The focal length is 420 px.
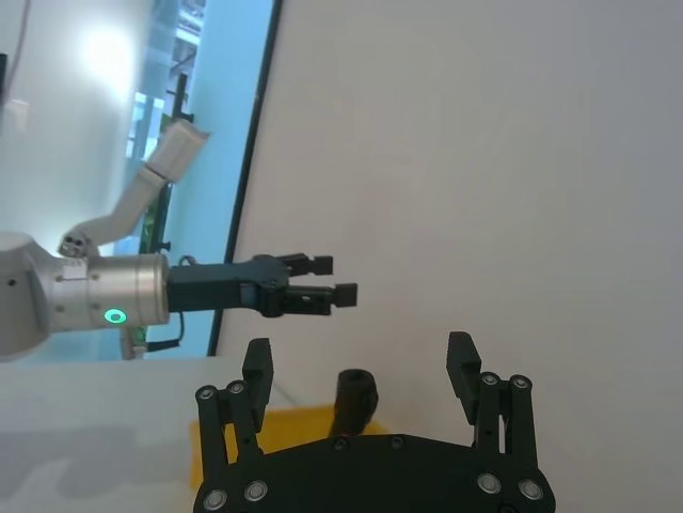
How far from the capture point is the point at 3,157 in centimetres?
146.0

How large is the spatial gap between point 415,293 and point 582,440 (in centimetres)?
25.1

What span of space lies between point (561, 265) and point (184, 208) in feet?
4.12

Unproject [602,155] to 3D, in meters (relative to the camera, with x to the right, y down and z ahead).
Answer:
(0.241, -0.094, 0.387)

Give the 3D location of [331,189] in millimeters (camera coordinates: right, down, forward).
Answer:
(-21, -118, 746)

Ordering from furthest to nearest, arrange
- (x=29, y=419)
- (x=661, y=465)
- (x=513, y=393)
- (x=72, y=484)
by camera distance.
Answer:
(x=29, y=419), (x=72, y=484), (x=661, y=465), (x=513, y=393)

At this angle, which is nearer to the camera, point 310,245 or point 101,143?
point 310,245

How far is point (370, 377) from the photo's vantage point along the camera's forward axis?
50.8 centimetres

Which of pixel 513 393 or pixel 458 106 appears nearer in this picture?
pixel 513 393

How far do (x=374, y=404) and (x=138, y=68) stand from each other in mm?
1664

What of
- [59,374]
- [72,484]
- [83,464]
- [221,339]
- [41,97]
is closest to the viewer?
[72,484]

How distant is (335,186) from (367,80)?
18.3 centimetres

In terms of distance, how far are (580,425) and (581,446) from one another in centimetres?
1.9

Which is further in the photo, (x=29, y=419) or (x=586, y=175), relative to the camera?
(x=29, y=419)

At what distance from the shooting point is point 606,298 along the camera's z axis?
382 mm

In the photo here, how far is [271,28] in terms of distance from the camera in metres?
1.00

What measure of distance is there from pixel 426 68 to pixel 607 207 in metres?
0.33

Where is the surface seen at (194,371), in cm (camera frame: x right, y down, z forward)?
(-28.6, 22.1, 80.4)

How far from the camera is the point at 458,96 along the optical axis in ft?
1.77

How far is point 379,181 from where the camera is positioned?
2.121ft

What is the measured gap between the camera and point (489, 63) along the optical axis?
50.5cm

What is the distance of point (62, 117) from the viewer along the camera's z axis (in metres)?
1.52

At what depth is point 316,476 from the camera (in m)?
0.11
